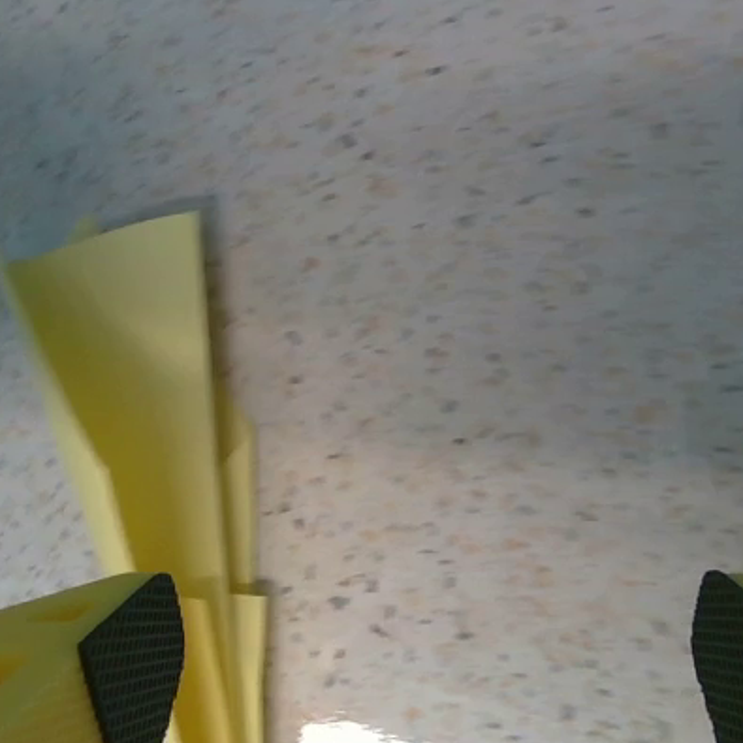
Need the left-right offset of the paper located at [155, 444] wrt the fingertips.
Left by 7.3 centimeters

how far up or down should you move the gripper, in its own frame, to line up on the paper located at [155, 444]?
Down by 3.8 centimeters

